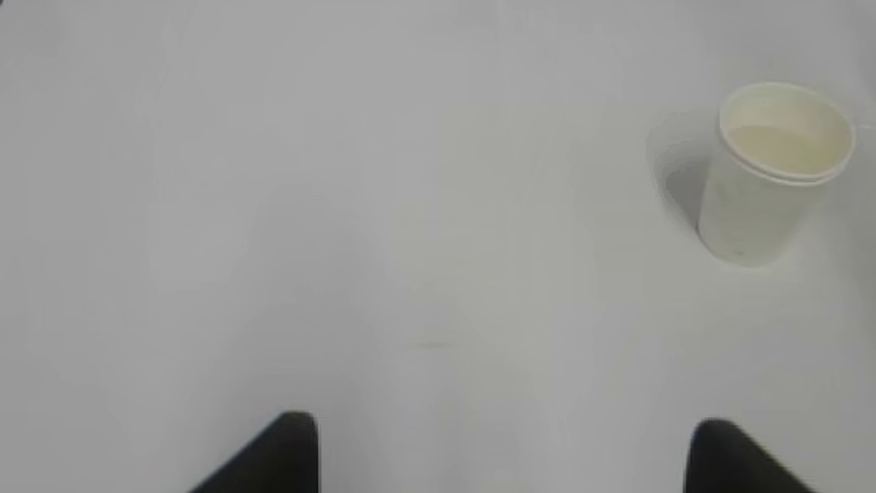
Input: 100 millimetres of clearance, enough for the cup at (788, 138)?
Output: yes
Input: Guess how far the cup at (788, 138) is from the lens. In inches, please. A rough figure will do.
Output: 16 inches
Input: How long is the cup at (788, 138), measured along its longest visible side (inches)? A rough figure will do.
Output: 4 inches
